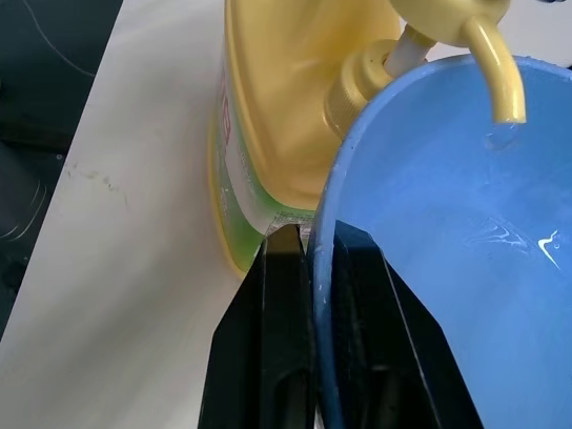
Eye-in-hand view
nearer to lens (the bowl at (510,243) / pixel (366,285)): Pixel (366,285)
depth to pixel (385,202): 5.2 inches
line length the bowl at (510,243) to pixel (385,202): 2.1 inches
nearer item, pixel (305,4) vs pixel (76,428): Pixel (305,4)
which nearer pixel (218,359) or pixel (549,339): Pixel (218,359)
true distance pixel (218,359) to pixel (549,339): 5.0 inches
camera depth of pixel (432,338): 2.5 inches
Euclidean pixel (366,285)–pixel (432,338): 0.5 inches
